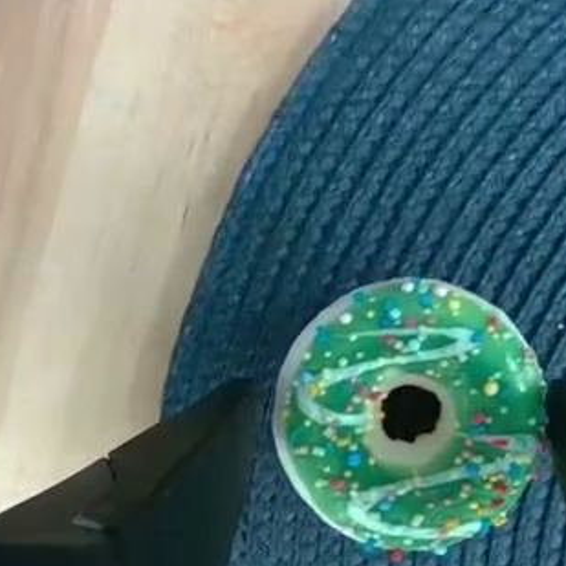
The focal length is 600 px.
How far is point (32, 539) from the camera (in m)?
0.06
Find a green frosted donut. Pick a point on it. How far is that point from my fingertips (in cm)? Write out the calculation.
Where the fingertips would meet: pixel (413, 412), depth ≈ 10.9 cm
Green frosted donut: pixel (409, 414), depth ≈ 10.8 cm
Ahead = object depth - fingertip depth = 10.8 - 10.9 = -0.1 cm
Right of the fingertips ≈ -0.1 cm
Down from the fingertips ≈ 0.0 cm
Straight-line distance = sqrt(ahead^2 + right^2 + down^2) = sqrt((-0.1)^2 + (-0.1)^2 + 0.0^2) = 0.1 cm
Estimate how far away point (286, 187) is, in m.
0.12
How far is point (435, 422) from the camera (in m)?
0.11
